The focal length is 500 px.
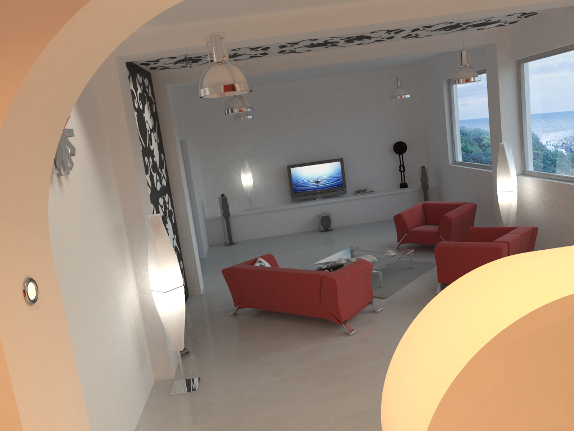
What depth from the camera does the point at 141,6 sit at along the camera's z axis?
5.80ft

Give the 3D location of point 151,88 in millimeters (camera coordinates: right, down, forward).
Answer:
(-1992, -1860, 7284)

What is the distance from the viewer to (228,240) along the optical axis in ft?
37.1

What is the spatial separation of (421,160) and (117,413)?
9.94m

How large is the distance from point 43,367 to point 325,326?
4.50 m

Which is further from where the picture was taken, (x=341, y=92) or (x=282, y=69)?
(x=341, y=92)

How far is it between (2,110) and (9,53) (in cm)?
17

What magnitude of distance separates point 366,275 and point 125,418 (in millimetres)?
3227

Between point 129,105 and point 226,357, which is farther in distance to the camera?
point 226,357

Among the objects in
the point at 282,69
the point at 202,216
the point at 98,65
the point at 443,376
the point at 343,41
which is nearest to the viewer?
the point at 443,376

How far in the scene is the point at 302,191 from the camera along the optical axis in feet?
39.2

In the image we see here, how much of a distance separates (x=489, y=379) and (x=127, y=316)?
364 cm

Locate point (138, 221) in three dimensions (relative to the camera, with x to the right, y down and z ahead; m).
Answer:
(-1.48, 0.06, 4.97)

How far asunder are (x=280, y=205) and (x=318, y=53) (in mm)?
5021

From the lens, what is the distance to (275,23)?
187 inches

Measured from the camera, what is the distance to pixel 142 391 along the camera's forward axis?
4.75 metres

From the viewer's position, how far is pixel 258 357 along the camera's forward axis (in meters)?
5.48

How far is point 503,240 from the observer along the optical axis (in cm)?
610

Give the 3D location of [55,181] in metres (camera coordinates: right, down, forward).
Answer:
(-1.60, -0.23, 3.44)

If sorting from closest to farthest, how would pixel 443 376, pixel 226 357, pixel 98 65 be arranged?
pixel 443 376 < pixel 98 65 < pixel 226 357

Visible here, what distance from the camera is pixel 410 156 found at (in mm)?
12232

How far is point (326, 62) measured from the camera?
7.56 metres
